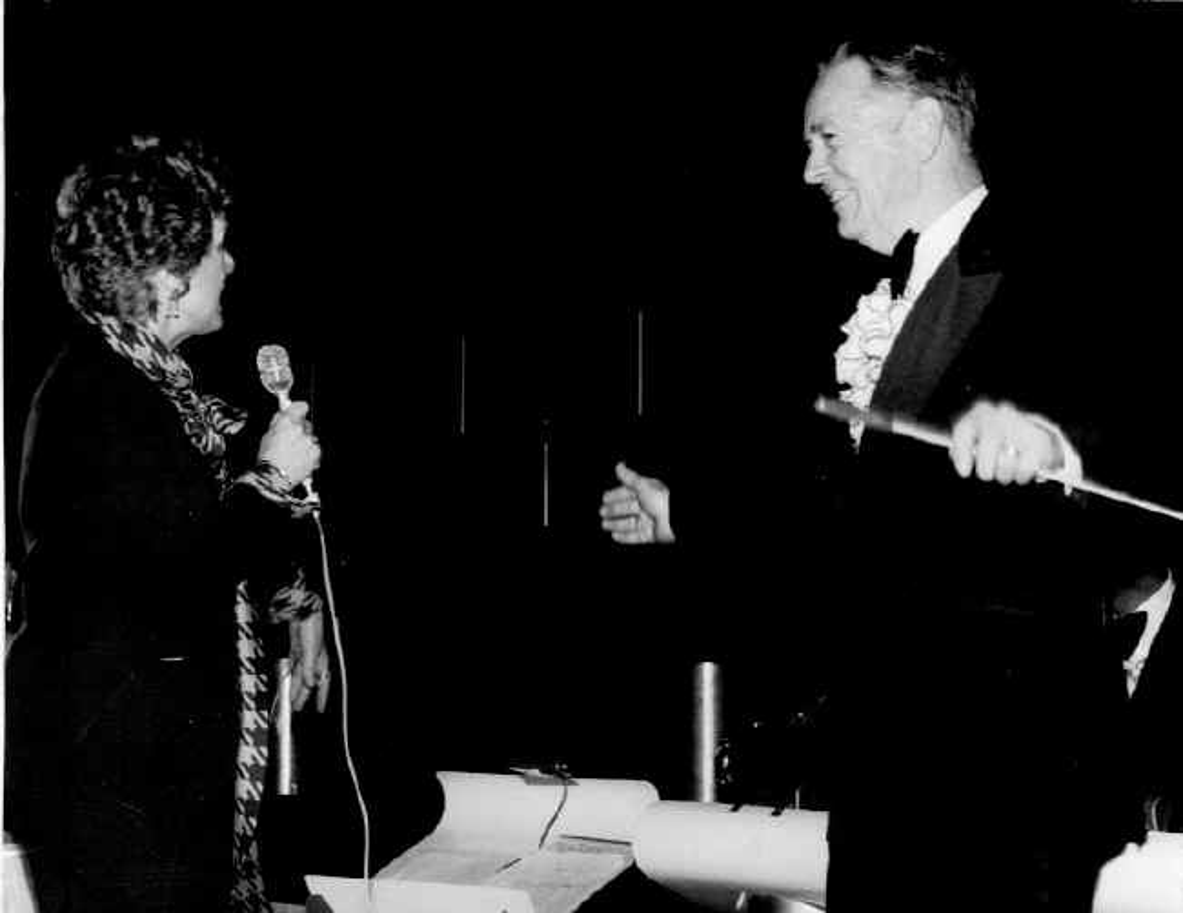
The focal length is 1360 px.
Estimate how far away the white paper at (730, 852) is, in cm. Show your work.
Edges: (633, 837), (828, 858)
Real size ≈ 30.0 cm
Apparent size = √((828 − 633)² + (858 − 837)²) = 196 px
Depth = focal length × real size / apparent size = 1360 × 30.0 / 196 = 208.2 cm
